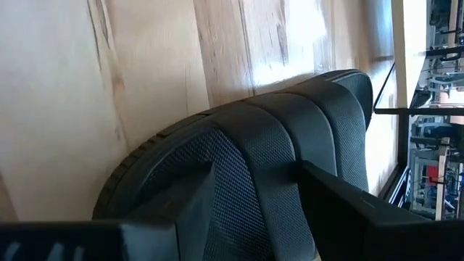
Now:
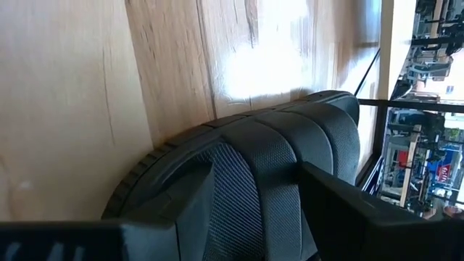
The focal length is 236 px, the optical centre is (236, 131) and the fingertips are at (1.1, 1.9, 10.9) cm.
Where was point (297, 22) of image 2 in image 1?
[318, 42]
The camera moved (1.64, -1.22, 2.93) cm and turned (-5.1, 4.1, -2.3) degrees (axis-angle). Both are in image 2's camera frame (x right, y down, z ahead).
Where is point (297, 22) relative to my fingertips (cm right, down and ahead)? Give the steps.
Same point in image 1: (318, 42)
Lens distortion: small
Without the rotation = (318, 42) rotated by (5.1, -4.1, 2.3) degrees = (306, 23)
Disparity in x = 306 − 297 = 9 px, too small to triangulate
Depth ≈ 19.2 cm
Right of the camera = (x − centre x) × depth / focal length = (297 − 236) × 19.2 / 236 = 5.0 cm
Down from the camera = (y − centre y) × depth / focal length = (22 − 131) × 19.2 / 236 = -8.9 cm
Offset = (right, down, depth) − fingertips = (5.0, -8.9, 19.2) − (1.1, 1.9, 10.9) = (3.9, -10.8, 8.3) cm
Between the fingers? no
